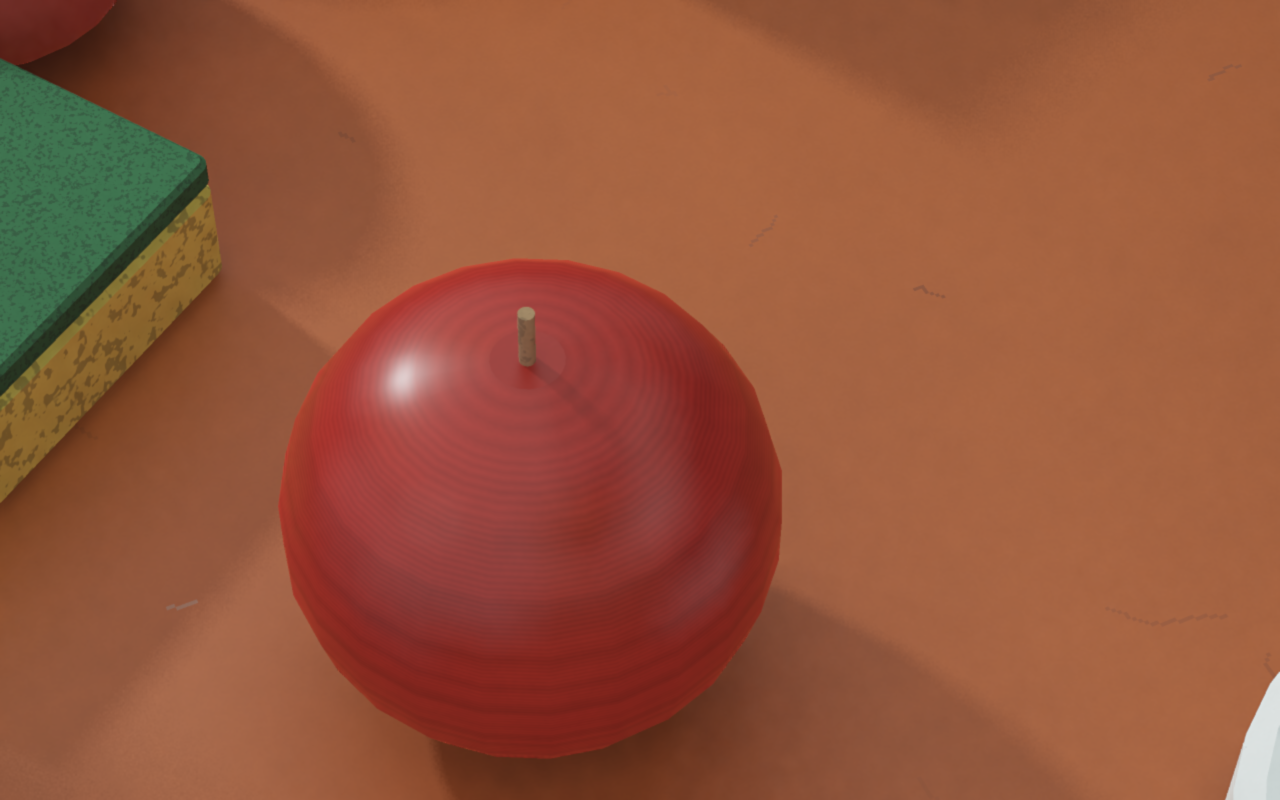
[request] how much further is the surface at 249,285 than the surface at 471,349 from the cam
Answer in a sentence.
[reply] From the viewpoint, the surface at 249,285 is farther than the surface at 471,349 by approximately 0.100 metres.
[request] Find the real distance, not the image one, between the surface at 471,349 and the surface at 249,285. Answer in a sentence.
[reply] Going straight from the surface at 471,349 to the surface at 249,285 covers 0.111 metres.
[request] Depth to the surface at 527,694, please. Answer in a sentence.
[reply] The image puts the surface at 527,694 at a depth of 0.421 metres.
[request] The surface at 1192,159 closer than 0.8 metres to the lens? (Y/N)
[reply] Y
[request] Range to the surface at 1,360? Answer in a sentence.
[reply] The camera depth at the surface at 1,360 is 0.474 metres.
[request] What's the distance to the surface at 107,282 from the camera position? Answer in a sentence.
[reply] The range from the camera to the surface at 107,282 is 0.490 metres.
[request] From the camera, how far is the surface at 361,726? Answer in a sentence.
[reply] From the viewpoint of this photo, the surface at 361,726 is 0.465 metres away.
